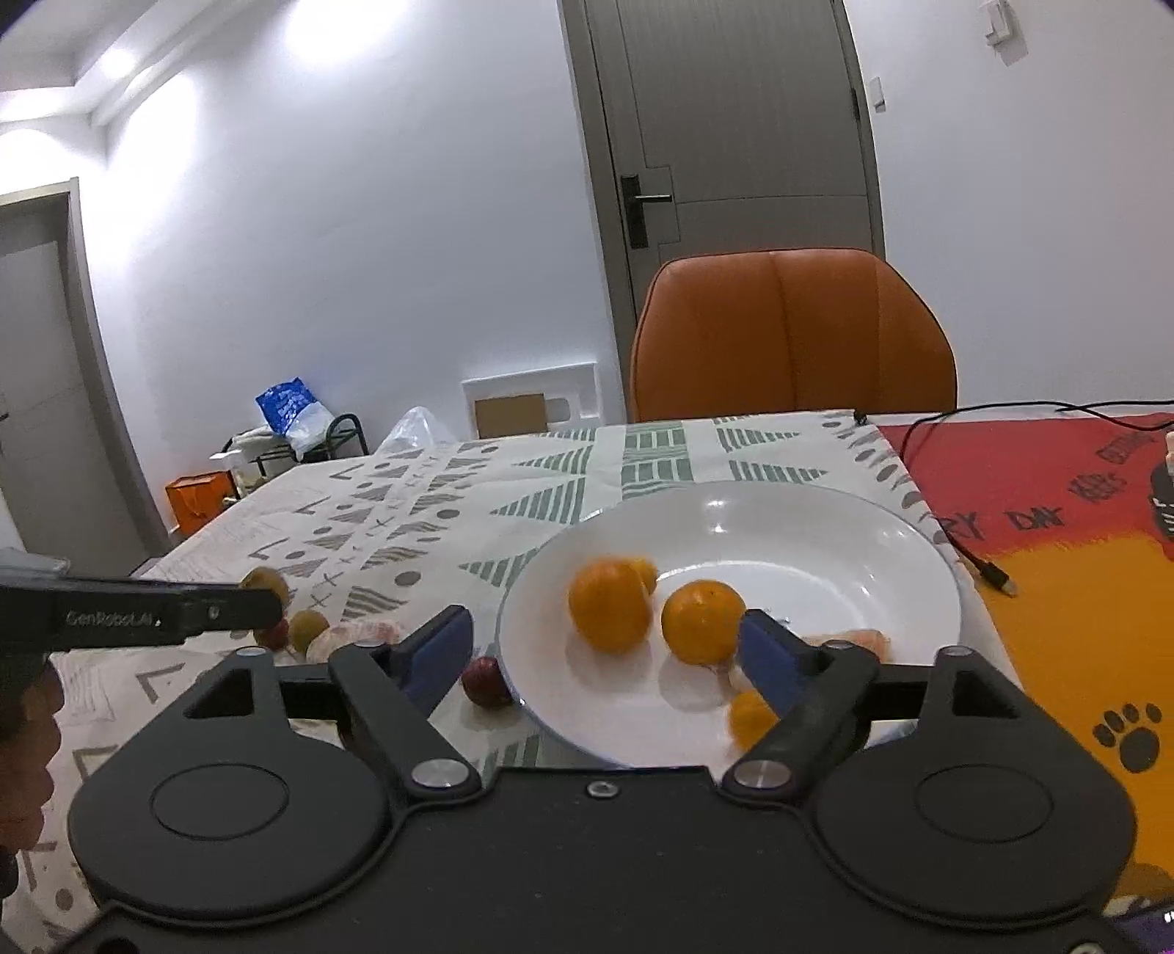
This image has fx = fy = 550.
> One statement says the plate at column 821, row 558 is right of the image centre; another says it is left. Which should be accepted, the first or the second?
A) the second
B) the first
B
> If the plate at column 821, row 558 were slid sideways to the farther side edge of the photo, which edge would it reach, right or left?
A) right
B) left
B
